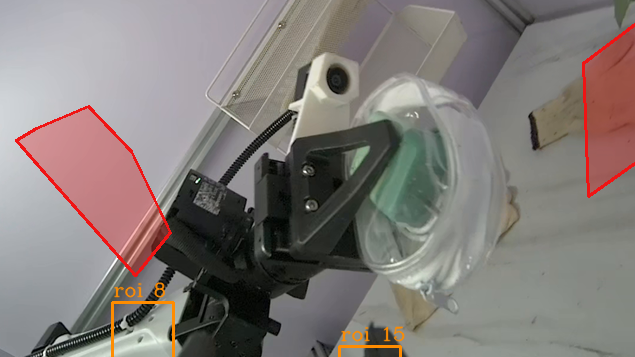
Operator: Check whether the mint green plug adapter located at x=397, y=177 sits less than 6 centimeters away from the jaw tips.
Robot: No
